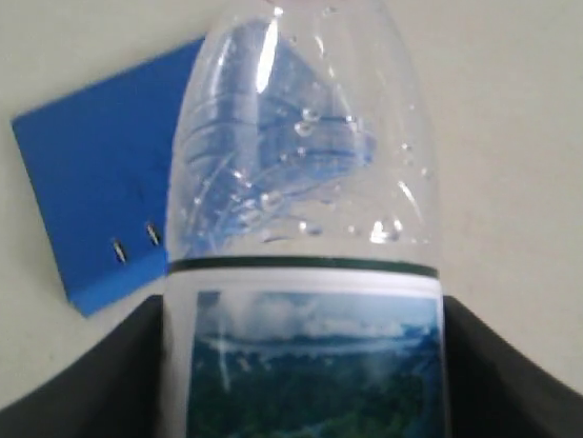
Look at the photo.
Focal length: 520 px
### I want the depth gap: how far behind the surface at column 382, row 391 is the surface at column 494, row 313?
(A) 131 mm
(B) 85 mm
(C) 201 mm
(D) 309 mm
(C) 201 mm

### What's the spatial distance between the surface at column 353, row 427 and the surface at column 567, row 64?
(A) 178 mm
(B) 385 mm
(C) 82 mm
(B) 385 mm

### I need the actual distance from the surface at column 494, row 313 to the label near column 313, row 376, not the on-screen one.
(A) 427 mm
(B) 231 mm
(B) 231 mm

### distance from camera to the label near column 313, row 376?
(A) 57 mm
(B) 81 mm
(B) 81 mm

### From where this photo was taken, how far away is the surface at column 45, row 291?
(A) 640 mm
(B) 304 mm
(B) 304 mm

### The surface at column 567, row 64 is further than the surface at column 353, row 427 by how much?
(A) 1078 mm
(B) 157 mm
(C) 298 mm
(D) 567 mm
(C) 298 mm

